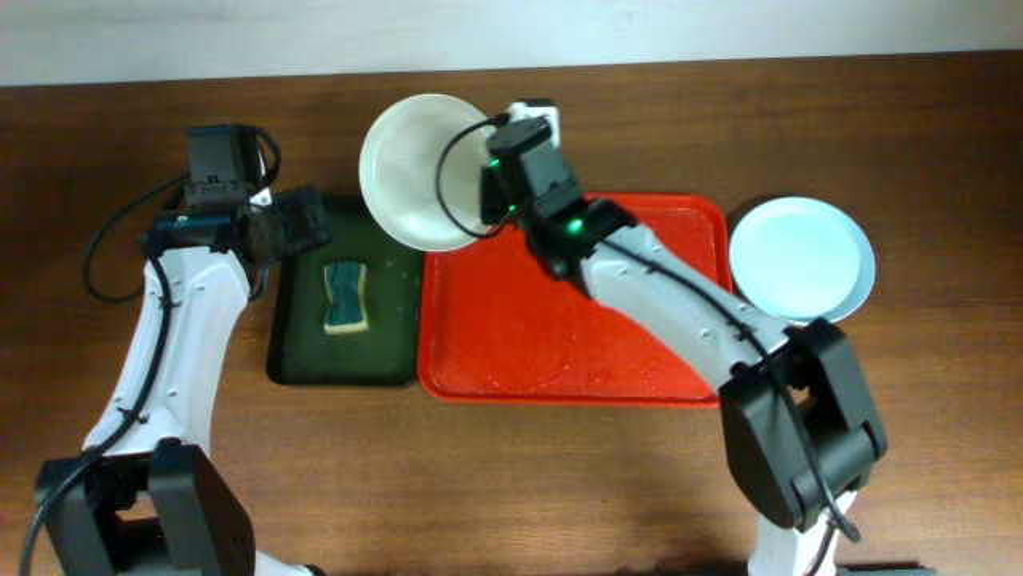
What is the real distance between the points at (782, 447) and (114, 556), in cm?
42.4
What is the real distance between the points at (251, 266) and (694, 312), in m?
0.35
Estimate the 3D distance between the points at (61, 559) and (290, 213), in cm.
40.4
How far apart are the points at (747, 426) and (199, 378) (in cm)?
36.1
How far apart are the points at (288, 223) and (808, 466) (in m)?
0.54
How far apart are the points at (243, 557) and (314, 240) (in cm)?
37.9
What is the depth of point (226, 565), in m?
0.45
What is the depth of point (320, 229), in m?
0.78
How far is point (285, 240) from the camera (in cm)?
75.7
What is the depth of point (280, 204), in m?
0.75
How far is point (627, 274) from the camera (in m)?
0.58
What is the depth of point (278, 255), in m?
0.76
